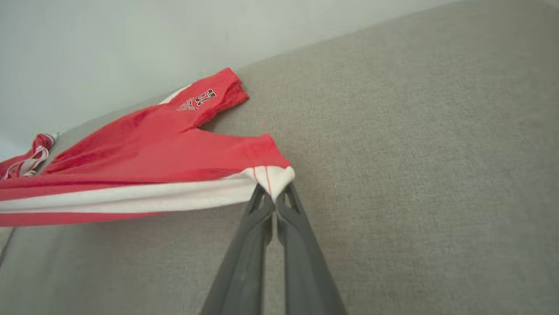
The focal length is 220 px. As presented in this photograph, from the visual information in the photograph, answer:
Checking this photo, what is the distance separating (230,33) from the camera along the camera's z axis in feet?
1.707

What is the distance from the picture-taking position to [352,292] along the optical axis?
0.486 feet

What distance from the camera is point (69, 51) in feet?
1.857

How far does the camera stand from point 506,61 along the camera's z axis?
211 mm

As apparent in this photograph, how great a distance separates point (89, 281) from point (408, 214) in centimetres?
34.2

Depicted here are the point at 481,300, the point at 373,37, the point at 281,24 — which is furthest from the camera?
the point at 281,24

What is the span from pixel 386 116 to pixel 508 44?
159 millimetres

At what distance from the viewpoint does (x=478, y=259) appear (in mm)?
134

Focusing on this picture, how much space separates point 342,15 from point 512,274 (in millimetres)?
514

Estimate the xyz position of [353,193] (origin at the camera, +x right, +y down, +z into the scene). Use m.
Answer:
(0.063, 0.031, 0.185)

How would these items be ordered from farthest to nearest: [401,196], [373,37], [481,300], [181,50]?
[181,50]
[373,37]
[401,196]
[481,300]

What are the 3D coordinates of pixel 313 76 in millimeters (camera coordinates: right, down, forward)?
(45, -107, 296)

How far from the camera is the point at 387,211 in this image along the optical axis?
0.552 ft

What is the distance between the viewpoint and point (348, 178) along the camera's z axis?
7.63 inches

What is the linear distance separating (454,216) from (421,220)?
2.2cm

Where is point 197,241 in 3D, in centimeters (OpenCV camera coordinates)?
(-8.3, 8.4, 21.4)

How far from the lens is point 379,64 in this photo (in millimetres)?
268

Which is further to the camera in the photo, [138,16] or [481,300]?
[138,16]

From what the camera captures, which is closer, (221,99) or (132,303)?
(132,303)

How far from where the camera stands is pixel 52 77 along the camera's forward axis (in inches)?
24.83

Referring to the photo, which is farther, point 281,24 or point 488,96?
point 281,24

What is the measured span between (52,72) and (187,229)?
0.744m

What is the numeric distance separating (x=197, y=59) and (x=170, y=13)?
0.349 feet
